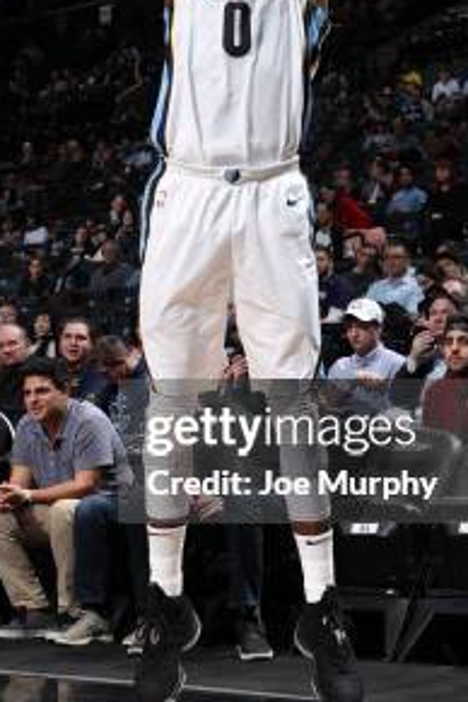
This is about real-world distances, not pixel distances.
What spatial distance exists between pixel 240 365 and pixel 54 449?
3.16 ft

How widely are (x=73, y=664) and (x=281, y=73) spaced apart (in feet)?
9.54

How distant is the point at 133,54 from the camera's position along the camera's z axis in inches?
1017

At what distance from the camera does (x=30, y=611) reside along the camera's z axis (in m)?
7.74

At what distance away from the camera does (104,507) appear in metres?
7.49

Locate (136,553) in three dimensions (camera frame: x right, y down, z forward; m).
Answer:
(-0.40, 0.82, 7.21)

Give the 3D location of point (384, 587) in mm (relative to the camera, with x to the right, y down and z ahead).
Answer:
(587, 917, 6918)

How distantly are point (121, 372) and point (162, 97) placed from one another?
3699 millimetres

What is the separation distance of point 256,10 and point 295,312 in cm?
82

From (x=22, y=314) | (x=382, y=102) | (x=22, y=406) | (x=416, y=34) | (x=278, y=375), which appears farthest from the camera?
(x=416, y=34)

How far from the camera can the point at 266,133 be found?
184 inches

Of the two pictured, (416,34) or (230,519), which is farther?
(416,34)

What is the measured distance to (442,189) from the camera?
12924mm

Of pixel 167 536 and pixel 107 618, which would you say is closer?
pixel 167 536

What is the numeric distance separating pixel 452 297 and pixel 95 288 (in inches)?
198

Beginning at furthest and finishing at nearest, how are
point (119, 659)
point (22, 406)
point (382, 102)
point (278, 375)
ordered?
1. point (382, 102)
2. point (22, 406)
3. point (119, 659)
4. point (278, 375)

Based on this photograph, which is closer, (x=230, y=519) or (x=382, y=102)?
(x=230, y=519)

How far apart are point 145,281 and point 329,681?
1.20 meters

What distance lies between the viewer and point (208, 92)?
469 centimetres

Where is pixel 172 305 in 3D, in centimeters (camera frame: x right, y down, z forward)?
(-17, -12, 472)

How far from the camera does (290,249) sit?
15.3 feet

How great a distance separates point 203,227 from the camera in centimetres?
466

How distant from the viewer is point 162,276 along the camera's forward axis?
15.5 feet
